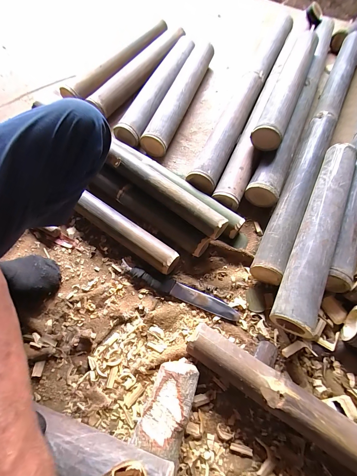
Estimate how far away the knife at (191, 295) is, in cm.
53.8
